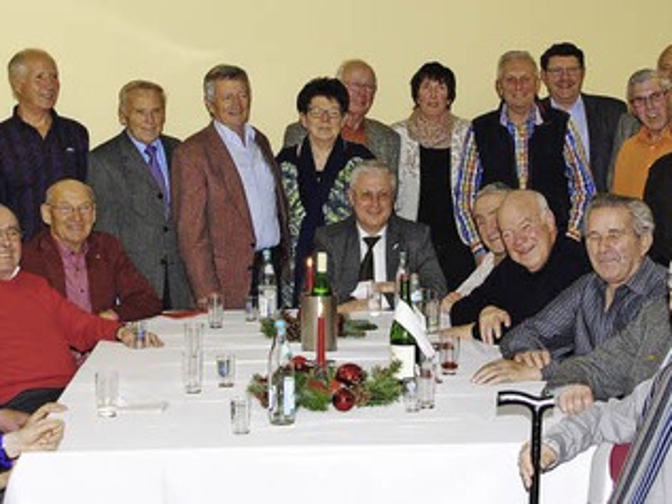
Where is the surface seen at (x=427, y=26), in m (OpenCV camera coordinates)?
(0.47, -1.16, 7.61)

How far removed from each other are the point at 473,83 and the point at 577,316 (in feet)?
11.0

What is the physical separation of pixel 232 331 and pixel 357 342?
1.56 feet

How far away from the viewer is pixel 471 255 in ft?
20.8

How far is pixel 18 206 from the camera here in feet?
19.7

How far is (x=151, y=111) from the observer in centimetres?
613

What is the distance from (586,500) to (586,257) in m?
1.85

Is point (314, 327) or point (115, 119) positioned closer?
point (314, 327)

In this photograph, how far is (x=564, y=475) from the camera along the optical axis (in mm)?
3237

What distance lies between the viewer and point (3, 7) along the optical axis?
7264mm

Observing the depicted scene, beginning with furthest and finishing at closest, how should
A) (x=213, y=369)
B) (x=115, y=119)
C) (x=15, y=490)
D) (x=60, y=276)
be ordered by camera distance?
(x=115, y=119) > (x=60, y=276) > (x=213, y=369) > (x=15, y=490)

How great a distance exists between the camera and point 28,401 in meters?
4.62

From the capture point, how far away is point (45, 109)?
6.15m

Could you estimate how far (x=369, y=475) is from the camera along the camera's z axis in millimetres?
3114

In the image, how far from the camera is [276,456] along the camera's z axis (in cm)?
311

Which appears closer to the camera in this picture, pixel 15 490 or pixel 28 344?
pixel 15 490

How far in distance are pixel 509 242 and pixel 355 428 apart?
5.99ft

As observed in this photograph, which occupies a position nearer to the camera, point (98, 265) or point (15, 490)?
point (15, 490)

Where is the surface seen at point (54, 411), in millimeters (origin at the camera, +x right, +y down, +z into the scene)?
(-662, 376, 3462)

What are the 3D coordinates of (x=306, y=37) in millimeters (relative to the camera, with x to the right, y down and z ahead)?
(-151, -1093, 7526)

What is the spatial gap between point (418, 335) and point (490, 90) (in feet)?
13.7

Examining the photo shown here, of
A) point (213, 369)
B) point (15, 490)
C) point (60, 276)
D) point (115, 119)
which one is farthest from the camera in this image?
point (115, 119)

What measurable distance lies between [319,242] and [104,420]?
248 cm
